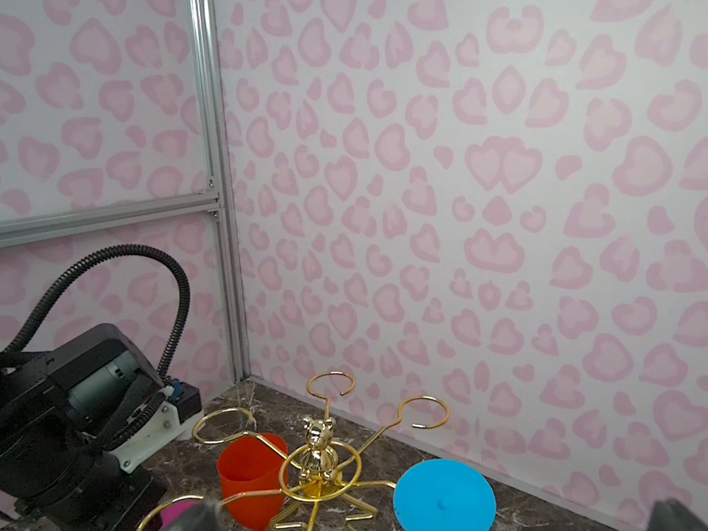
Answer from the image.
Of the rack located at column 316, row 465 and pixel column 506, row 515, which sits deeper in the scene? Pixel column 506, row 515
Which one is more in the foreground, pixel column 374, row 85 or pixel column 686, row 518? Pixel column 686, row 518
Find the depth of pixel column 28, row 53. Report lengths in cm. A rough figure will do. 74 cm
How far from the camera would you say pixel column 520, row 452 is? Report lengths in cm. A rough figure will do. 73 cm
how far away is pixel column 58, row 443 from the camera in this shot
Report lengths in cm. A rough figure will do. 39 cm
